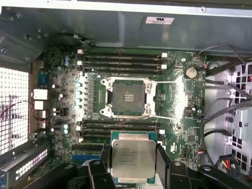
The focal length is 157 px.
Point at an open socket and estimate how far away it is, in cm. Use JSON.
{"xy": [126, 97], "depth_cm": 28.8}
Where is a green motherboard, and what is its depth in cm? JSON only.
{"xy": [177, 102], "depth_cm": 29.1}
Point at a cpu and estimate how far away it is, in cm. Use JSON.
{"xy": [132, 159], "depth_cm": 15.0}
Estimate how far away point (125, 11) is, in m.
0.141
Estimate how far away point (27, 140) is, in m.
0.253
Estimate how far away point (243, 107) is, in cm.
21.9
